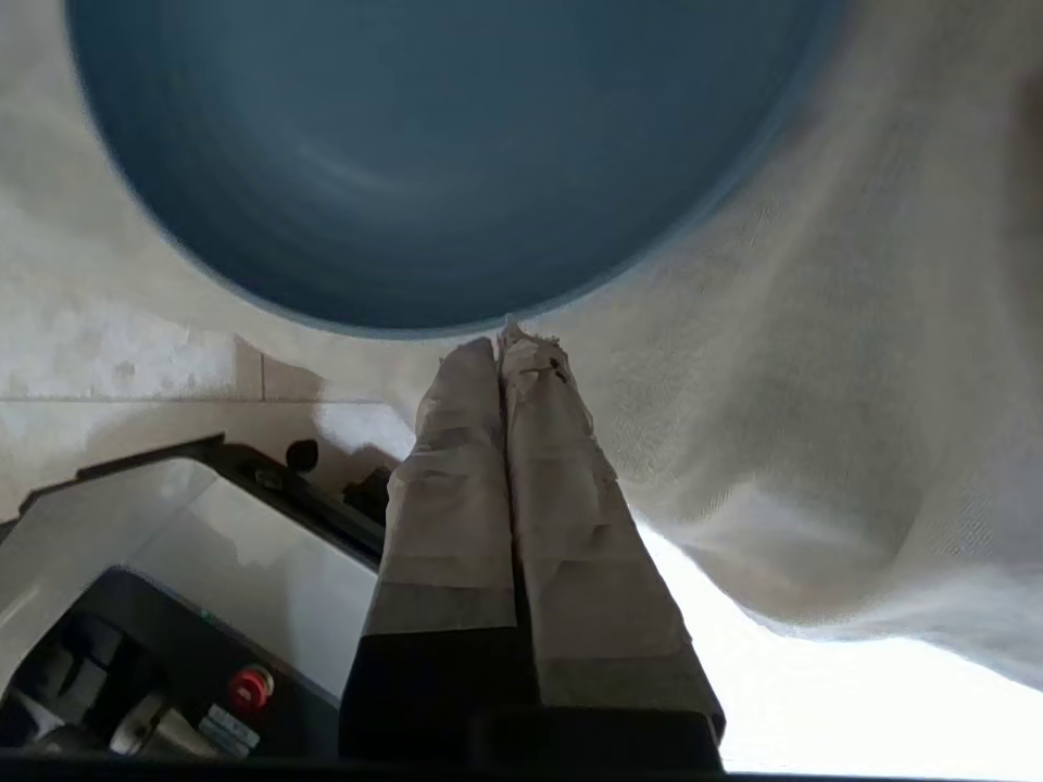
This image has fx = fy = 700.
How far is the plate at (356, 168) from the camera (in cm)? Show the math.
Physical size ≈ 15.7 cm
Endpoints: (118, 168), (748, 168)
Size in pixels = 748 - 118 = 630 px
Distance from the camera = focal length × physical size / size in pixels = 700 × 15.7 / 630 = 17.4 cm
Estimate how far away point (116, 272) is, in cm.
21.2
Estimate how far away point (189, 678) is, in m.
0.498
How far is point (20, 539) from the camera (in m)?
0.539
